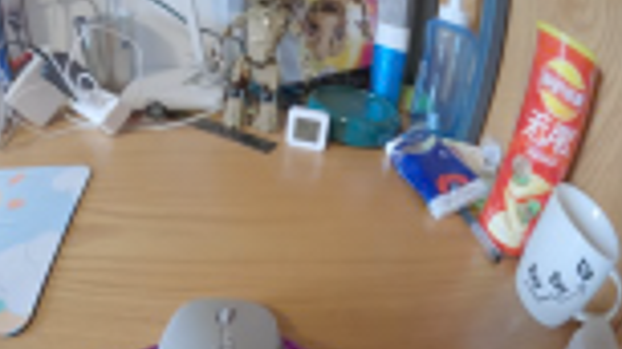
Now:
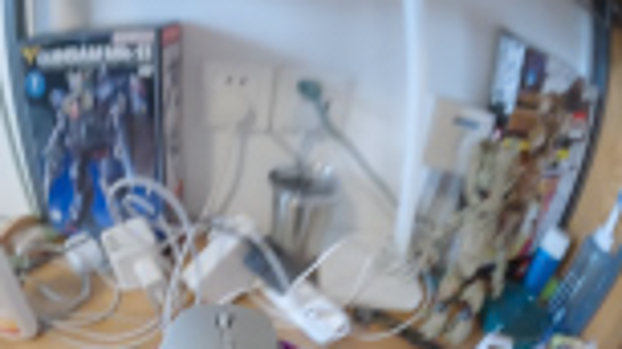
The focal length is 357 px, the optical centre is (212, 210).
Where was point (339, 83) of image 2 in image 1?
out of view
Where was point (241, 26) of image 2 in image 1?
out of view
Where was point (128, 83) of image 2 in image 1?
out of view
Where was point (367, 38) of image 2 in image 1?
out of view
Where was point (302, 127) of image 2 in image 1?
out of view
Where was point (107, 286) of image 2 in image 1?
out of view
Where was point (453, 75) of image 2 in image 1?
out of view
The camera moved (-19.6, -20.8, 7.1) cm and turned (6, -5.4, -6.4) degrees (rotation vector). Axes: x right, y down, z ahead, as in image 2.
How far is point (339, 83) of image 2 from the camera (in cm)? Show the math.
Match in image 1: out of view, so can't triangulate
Estimated depth ≈ 39.3 cm
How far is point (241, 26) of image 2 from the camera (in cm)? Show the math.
Match in image 1: out of view, so can't triangulate
Estimated depth ≈ 38.0 cm
